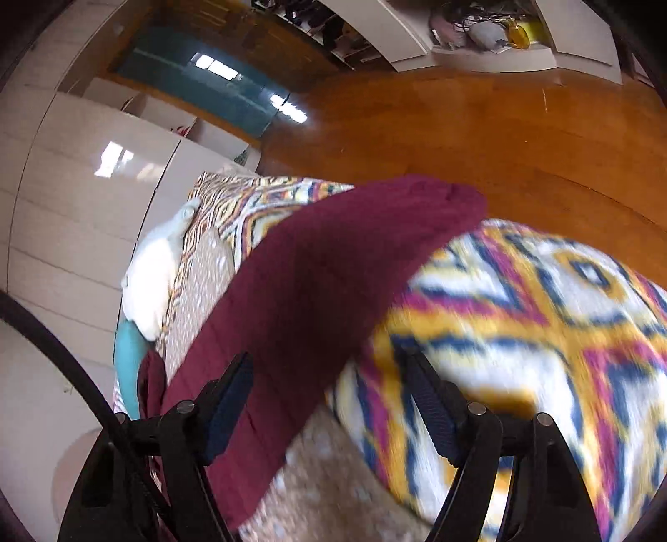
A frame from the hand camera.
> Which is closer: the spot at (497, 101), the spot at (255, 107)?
the spot at (497, 101)
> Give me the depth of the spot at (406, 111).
97.9 centimetres
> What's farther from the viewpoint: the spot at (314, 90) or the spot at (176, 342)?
the spot at (314, 90)
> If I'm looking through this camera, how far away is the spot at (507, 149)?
61.9 centimetres
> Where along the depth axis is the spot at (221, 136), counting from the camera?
195.9 centimetres
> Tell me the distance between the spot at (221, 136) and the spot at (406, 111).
178.2 centimetres
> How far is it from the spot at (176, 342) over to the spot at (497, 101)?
133.8 centimetres
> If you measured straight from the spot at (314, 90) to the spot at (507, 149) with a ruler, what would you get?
187.8 centimetres
